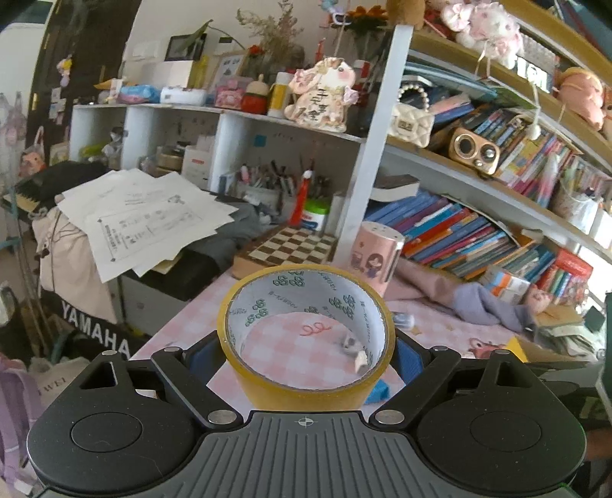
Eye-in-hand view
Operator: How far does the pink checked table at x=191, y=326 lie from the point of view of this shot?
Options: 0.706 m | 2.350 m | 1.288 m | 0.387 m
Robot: 0.387 m
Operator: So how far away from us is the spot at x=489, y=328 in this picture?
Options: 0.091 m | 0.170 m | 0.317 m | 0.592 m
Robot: 0.592 m
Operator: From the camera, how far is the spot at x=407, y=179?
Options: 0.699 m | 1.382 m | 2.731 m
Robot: 0.699 m
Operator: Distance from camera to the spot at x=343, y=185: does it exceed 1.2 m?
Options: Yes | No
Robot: No
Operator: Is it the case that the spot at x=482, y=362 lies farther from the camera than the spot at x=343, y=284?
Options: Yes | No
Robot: No
